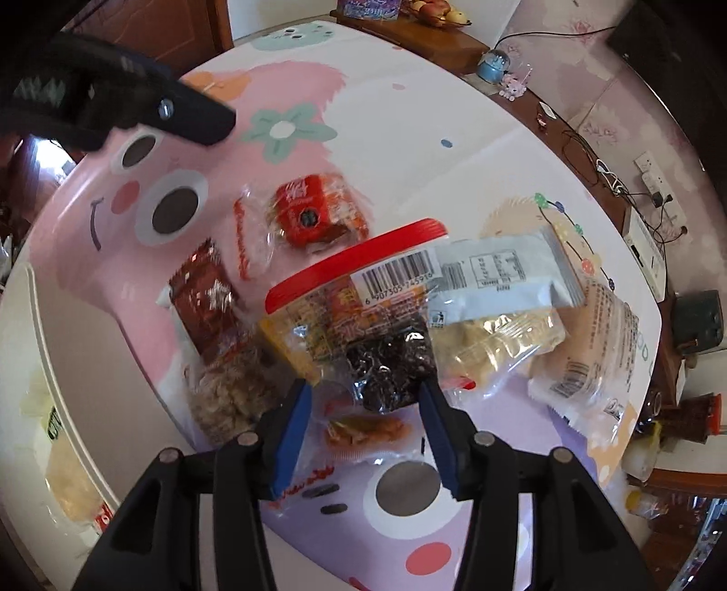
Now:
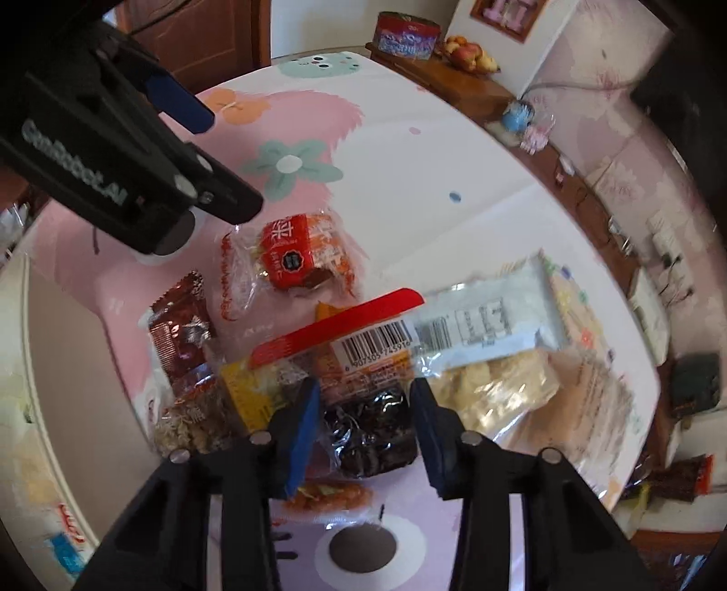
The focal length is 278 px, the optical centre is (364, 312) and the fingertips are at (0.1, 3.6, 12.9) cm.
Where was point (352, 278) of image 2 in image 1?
[366, 232]
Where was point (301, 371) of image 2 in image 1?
[320, 306]
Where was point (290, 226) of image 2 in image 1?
[304, 185]
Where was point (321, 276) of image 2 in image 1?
[338, 231]
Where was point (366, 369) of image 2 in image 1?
[387, 302]
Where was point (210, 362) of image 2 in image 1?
[242, 321]
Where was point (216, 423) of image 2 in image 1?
[254, 380]
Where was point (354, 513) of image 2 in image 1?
[397, 447]
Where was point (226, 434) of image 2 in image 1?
[265, 389]
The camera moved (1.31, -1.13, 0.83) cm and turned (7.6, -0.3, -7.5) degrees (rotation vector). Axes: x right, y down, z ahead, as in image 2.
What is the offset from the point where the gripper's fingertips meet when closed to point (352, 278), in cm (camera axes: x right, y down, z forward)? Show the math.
Match in image 1: (366, 232)
Lens distortion: small
With the camera's turn undone = (366, 232) rotated by (-7.6, 0.3, 7.5) degrees = (375, 272)
Parallax in x = 375 - 352 = 23 px
Pixels from centre = 375 - 364 = 11 px
Depth = (focal length * move right - pixels from centre * move ahead) / parallax = (278 * 1.31 - 11 * 0.83) / 23 = (364.18 - 9.13) / 23 = 355.05 / 23 = 15.4 cm
Right of the camera = (x - centre x) * depth / focal length = (352 - 364) * 15.4 / 278 = -0.7 cm
Down from the camera = (y - centre y) * depth / focal length = (278 - 312) * 15.4 / 278 = -1.9 cm
Offset = (right, down, depth) - fingertips = (-0.7, -1.9, 15.4) - (0.1, 3.6, 12.9) = (-0.8, -5.5, 2.5) cm
Is that point where the fingertips would close? no
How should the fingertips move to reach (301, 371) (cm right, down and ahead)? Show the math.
Match in image 1: (320, 306)
Lens distortion: too large to triangulate
Depth by eye: about 11.4 cm
Right of the camera = (x - centre x) * depth / focal length = (301 - 364) * 11.4 / 278 = -2.6 cm
Down from the camera = (y - centre y) * depth / focal length = (371 - 312) * 11.4 / 278 = 2.4 cm
Offset = (right, down, depth) - fingertips = (-2.6, 2.4, 11.4) - (0.1, 3.6, 12.9) = (-2.7, -1.2, -1.5) cm
Is that point where the fingertips would close? maybe
